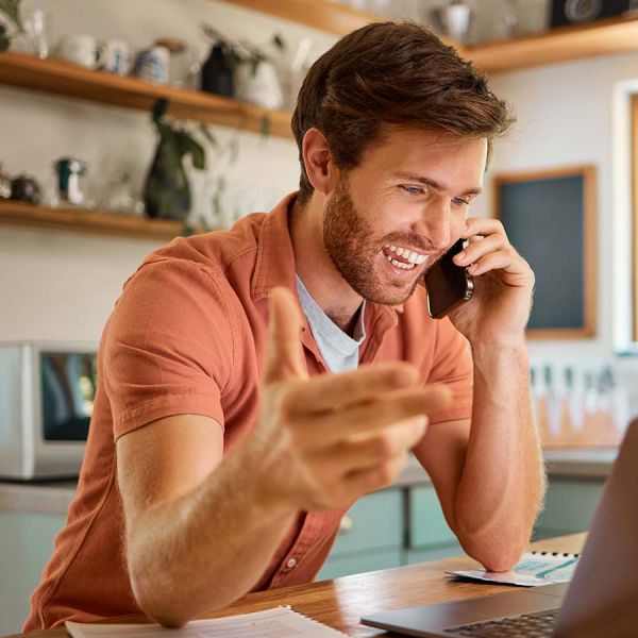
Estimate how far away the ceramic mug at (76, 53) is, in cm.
308.6
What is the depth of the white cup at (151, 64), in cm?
328.9
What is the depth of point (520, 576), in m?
1.494
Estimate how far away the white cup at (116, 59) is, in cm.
319.5
